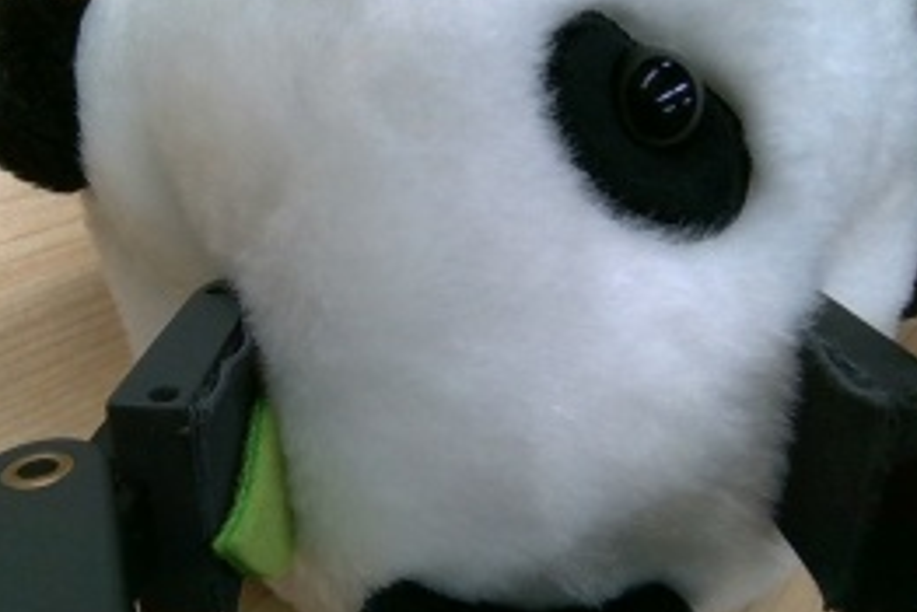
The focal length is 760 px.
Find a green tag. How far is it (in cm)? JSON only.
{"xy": [257, 536], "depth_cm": 7.8}
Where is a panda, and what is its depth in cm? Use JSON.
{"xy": [544, 131], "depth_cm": 8.0}
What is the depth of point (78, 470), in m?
0.067
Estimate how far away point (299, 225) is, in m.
0.090
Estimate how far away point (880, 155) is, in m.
0.088
